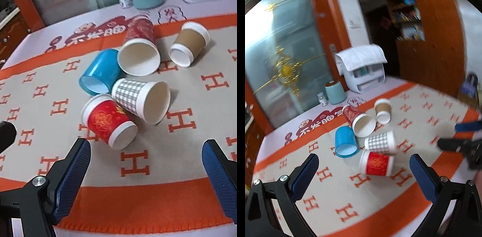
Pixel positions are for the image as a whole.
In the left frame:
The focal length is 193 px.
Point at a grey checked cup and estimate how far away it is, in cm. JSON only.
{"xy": [141, 97], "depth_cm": 30.7}
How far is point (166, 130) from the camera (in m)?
0.335
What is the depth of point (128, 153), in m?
0.321
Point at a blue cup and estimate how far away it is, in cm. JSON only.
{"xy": [100, 70], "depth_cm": 39.7}
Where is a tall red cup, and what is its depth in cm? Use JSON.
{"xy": [139, 50], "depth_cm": 41.4}
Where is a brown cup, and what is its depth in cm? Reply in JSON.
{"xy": [189, 44], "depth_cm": 39.7}
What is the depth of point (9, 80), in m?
0.608
